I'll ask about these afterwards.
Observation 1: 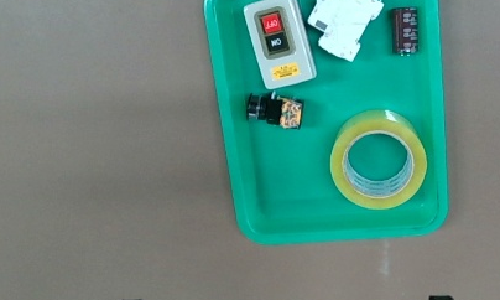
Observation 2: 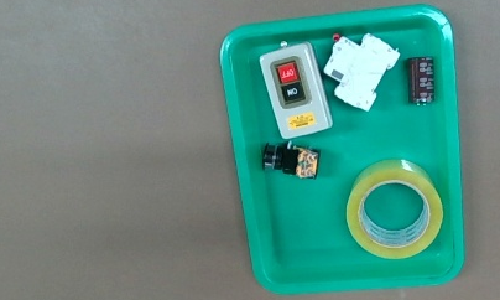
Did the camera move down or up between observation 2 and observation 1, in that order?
down
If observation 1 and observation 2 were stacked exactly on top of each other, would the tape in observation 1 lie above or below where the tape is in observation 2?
above
